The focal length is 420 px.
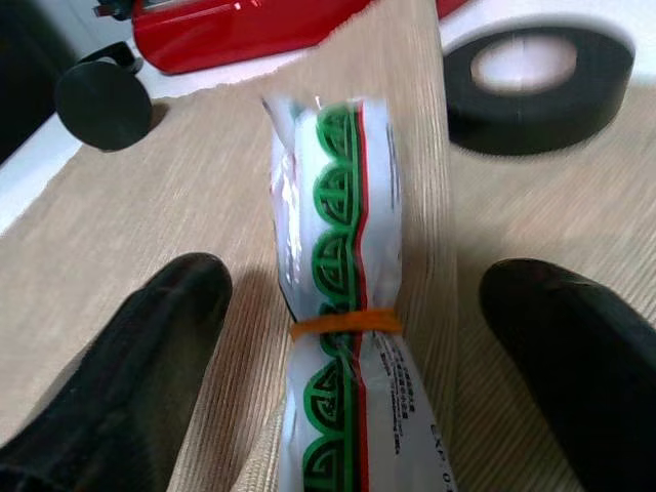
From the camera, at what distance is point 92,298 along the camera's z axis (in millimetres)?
158

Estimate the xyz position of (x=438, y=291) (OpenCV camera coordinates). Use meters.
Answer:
(0.029, 0.013, 0.106)

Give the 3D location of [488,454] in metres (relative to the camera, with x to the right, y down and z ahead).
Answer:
(0.034, 0.044, 0.085)

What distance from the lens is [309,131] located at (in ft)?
0.338

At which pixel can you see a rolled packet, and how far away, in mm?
(342,339), 78 mm

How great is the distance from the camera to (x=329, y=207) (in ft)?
0.292

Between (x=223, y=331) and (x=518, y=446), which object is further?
(x=223, y=331)

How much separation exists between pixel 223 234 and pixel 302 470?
0.337ft

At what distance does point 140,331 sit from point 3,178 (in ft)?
0.997

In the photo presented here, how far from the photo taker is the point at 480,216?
0.440 ft

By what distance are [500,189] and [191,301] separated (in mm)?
110

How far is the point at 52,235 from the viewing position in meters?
0.206

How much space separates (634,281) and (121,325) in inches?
4.65

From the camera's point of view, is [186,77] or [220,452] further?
[186,77]

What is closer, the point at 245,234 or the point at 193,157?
the point at 245,234

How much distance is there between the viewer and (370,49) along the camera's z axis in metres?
0.192

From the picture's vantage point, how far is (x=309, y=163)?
9.9 cm

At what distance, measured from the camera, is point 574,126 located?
5.41 inches
